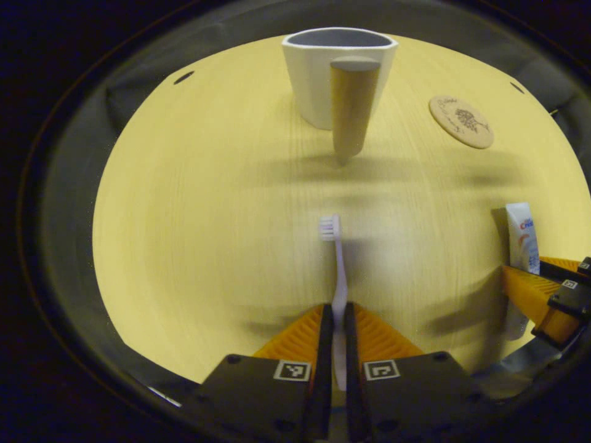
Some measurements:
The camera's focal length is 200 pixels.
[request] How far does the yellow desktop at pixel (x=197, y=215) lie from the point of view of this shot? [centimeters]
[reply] Its depth is about 15.6 centimeters.
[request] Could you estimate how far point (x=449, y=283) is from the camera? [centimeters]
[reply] Roughly 10.6 centimeters.
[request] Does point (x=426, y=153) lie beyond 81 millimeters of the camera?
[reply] yes
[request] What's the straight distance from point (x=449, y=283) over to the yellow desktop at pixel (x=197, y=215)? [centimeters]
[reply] My estimate is 21.3 centimeters.
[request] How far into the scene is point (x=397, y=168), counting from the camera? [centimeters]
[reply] Approximately 13.0 centimeters.
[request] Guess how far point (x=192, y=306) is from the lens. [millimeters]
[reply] Depth: 144 millimeters.
